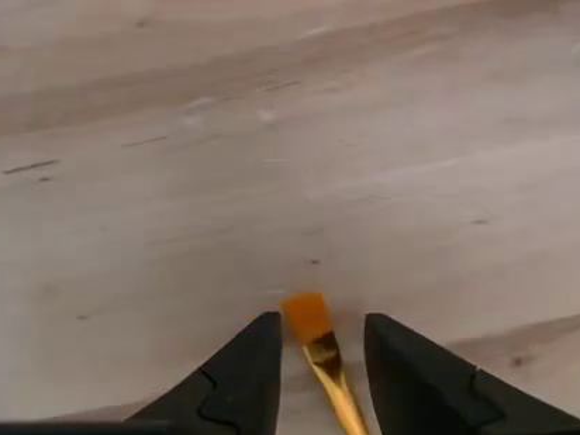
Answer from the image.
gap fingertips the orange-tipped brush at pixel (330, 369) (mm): 9
